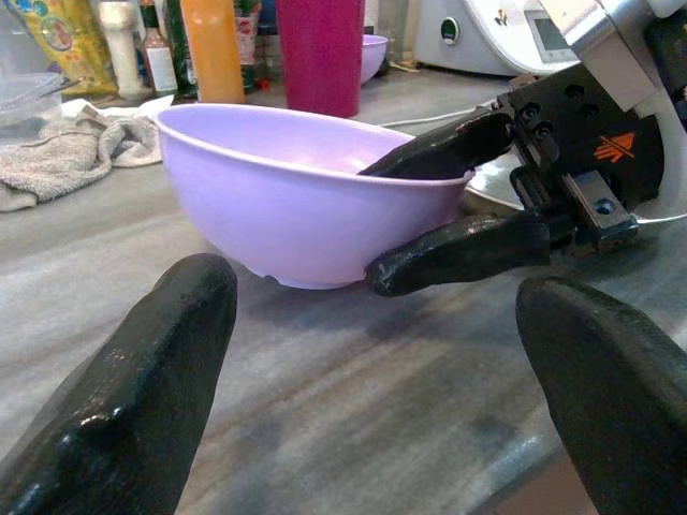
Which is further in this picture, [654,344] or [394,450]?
[394,450]

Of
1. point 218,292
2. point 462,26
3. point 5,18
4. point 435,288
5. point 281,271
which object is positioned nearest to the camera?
point 218,292

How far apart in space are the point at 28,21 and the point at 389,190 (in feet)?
1.81

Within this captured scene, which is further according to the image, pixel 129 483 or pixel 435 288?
pixel 435 288

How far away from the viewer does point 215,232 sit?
0.17m

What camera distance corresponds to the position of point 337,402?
15.5 cm

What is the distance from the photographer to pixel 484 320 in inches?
7.54

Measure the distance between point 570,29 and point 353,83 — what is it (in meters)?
0.39

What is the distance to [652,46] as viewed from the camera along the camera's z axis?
0.354 feet

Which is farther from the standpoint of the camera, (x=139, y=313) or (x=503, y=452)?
(x=503, y=452)

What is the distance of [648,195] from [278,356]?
0.15 meters

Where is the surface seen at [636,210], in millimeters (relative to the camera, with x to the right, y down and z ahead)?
(113, -17, 170)

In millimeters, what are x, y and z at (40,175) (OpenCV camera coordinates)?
(-213, -55, 299)

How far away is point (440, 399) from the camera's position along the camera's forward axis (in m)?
0.16

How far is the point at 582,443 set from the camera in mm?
76

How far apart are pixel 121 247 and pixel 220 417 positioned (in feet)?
0.47

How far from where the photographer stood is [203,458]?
0.14 meters

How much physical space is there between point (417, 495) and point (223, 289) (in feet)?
0.29

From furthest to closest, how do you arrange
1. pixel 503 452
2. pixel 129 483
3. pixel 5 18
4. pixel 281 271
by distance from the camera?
1. pixel 5 18
2. pixel 281 271
3. pixel 503 452
4. pixel 129 483

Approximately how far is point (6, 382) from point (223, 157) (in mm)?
121

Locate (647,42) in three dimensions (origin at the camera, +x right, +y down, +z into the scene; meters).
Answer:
(0.074, -0.053, 0.108)

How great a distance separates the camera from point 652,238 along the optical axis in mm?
251

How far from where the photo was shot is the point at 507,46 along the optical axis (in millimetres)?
589
